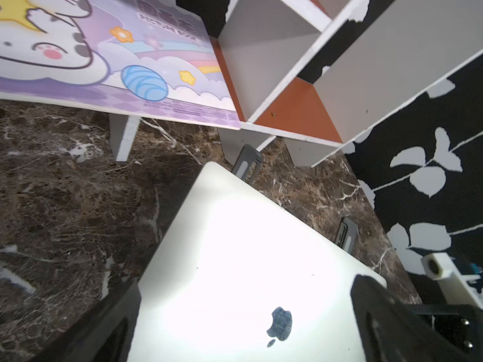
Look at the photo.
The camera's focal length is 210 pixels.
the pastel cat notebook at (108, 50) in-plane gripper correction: left 11 centimeters, up 9 centimeters
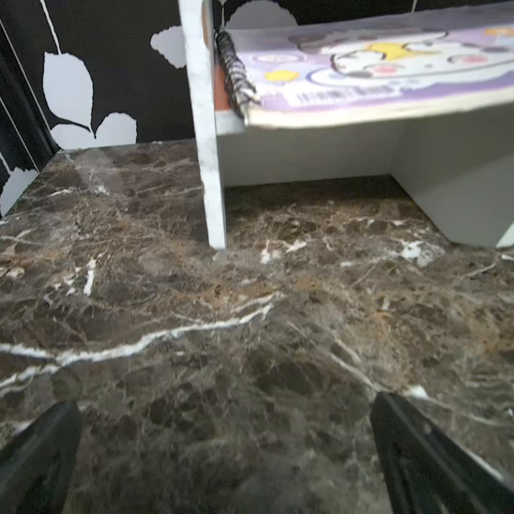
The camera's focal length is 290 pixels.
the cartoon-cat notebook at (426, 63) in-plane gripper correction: right 10 centimeters, up 10 centimeters
